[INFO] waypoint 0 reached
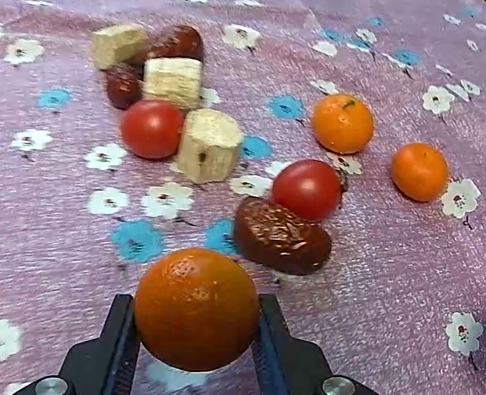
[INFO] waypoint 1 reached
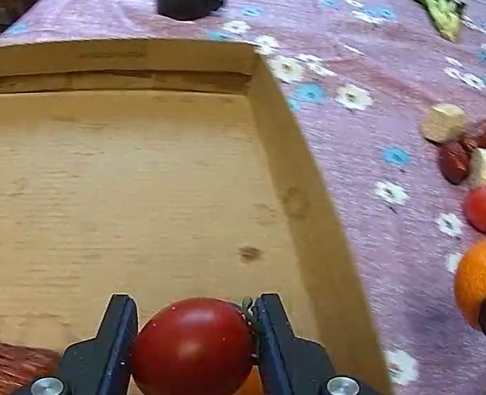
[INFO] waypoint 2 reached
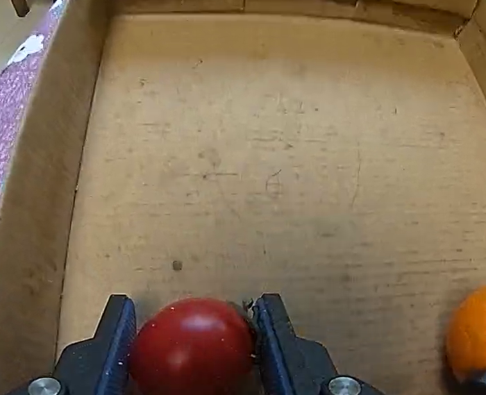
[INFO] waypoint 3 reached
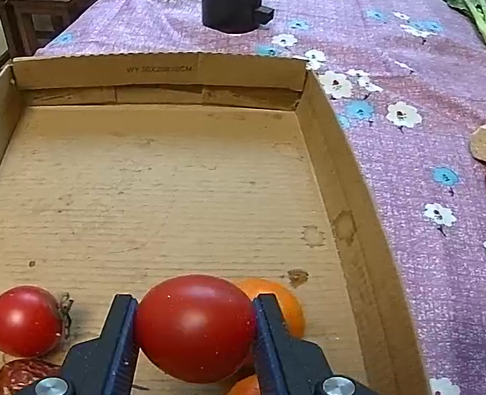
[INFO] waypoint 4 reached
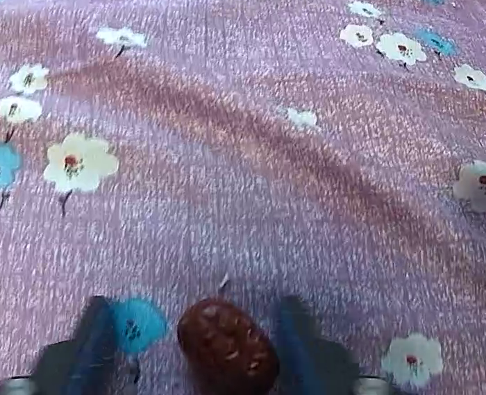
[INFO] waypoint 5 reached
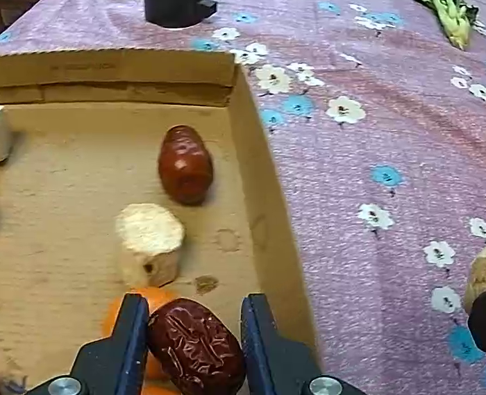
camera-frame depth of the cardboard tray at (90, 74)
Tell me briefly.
I'd say 253 millimetres.
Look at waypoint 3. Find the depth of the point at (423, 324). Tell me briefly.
The camera is 195 millimetres from the point at (423, 324).
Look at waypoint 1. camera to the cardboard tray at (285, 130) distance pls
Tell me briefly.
Maybe 245 millimetres.
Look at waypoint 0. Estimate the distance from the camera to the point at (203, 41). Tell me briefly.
288 millimetres or so.
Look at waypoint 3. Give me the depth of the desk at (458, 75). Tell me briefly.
It's about 363 millimetres away.
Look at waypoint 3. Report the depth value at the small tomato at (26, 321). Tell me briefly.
Maybe 143 millimetres.
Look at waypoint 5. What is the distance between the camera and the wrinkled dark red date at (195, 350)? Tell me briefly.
Depth: 104 millimetres.
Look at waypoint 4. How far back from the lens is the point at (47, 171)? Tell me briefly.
The point at (47, 171) sits about 144 millimetres away.
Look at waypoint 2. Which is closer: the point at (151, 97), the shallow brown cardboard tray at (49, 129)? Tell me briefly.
The shallow brown cardboard tray at (49, 129) is nearer.
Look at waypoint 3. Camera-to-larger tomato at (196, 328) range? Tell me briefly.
The camera is 101 millimetres from the larger tomato at (196, 328).
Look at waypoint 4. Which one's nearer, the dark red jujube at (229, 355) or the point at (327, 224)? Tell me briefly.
It's the dark red jujube at (229, 355).
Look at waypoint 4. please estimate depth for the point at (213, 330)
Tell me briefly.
Depth: 110 millimetres.
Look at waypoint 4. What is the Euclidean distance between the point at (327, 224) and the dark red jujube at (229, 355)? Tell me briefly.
It's about 59 millimetres.
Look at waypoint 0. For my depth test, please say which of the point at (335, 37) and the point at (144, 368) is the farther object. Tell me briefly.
It would be the point at (335, 37).
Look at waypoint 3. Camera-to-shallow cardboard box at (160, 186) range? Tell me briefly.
It's about 233 millimetres away.
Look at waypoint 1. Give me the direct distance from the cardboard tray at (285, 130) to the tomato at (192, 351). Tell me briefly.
Looks like 170 millimetres.
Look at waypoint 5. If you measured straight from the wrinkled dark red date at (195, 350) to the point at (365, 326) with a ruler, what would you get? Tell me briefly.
Roughly 114 millimetres.
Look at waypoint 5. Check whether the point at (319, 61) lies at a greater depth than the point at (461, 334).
Yes
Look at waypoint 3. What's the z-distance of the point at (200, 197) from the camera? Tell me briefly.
About 232 millimetres from the camera.
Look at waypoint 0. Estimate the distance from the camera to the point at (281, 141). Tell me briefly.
Its depth is about 243 millimetres.
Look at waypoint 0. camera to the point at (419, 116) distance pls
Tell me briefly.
282 millimetres or so.
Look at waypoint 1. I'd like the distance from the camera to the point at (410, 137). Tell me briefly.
I'd say 301 millimetres.
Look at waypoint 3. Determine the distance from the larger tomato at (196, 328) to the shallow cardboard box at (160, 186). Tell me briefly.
approx 142 millimetres
